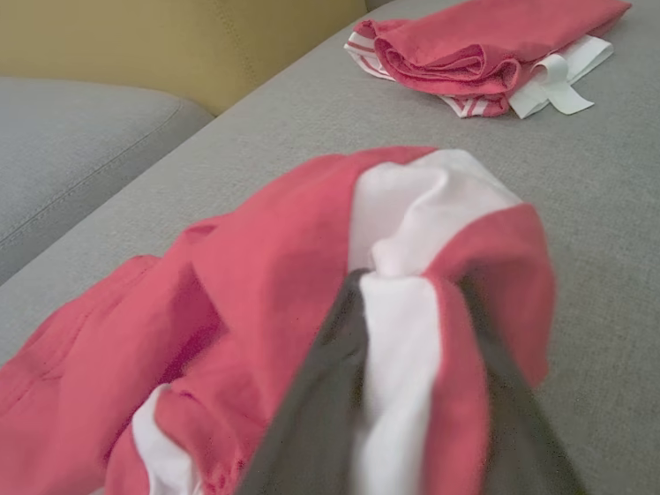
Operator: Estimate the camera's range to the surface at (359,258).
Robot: 0.099 metres
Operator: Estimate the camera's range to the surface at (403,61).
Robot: 0.326 metres
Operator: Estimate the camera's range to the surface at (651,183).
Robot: 0.217 metres
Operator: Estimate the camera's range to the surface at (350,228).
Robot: 0.098 metres
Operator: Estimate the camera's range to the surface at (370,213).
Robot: 0.096 metres
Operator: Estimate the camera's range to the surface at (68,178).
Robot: 0.529 metres
